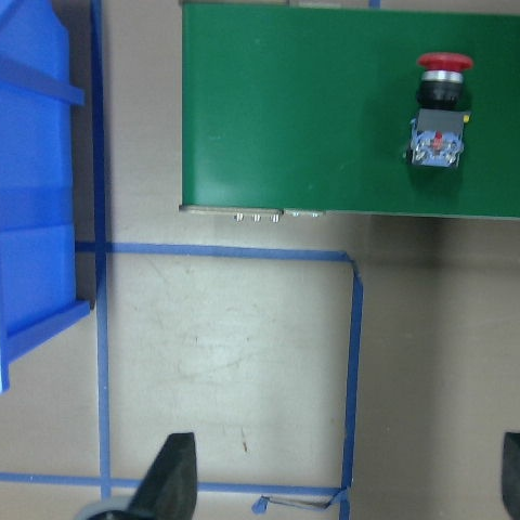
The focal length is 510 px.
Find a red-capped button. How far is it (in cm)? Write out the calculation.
Location: (453, 62)
Edge pixels: (418, 59), (472, 63)
Span in the image = sqrt((472 - 418)**2 + (63 - 59)**2) = 54 px
Physical span ~ 3.9 cm
Distance from the camera = focal length * physical span / span in the image = 510 * 3.9 / 54 = 36.8 cm
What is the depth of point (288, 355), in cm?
48.3
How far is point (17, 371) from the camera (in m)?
0.49
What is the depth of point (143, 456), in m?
0.51
